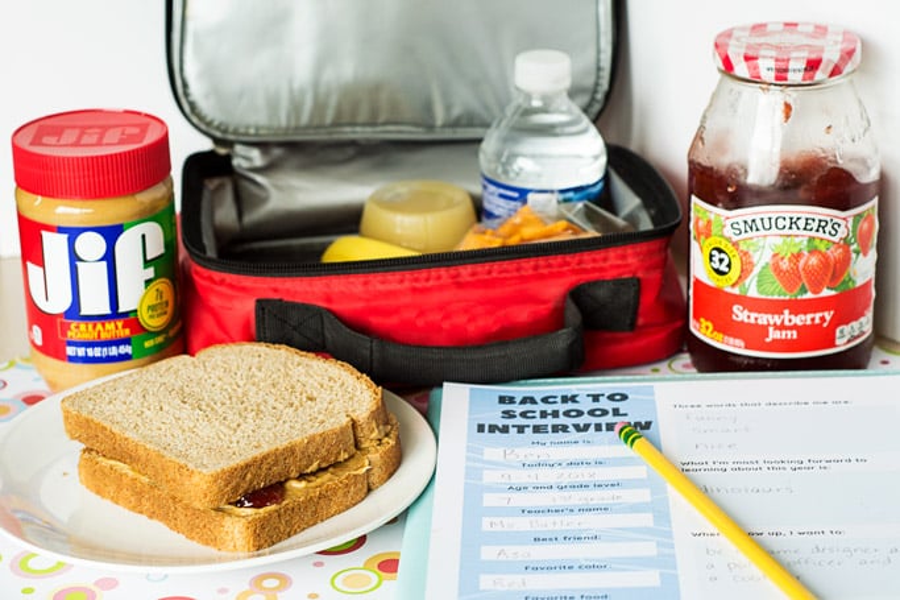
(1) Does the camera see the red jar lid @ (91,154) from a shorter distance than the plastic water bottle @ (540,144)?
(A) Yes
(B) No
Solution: A
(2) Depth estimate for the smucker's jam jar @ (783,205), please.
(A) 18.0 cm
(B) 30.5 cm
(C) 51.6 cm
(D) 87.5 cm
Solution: D
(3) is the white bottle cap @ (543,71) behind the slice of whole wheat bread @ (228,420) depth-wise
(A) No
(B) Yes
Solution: B
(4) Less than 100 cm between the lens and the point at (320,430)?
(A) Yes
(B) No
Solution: A
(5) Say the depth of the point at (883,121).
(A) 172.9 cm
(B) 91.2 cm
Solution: B
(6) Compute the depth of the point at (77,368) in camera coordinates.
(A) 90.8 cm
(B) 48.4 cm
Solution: A
